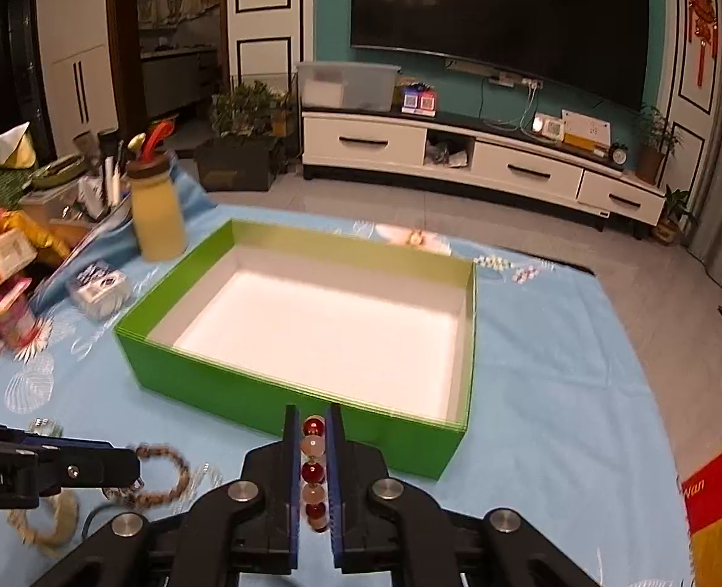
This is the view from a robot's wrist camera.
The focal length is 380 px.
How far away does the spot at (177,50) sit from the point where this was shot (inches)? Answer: Looks like 103.3 inches.
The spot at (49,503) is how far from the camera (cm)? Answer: Roughly 18.8 centimeters from the viewpoint.
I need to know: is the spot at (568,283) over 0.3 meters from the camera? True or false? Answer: True.
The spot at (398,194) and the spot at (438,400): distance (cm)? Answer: roughly 163.9 centimeters
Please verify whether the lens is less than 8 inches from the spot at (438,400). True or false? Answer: False.
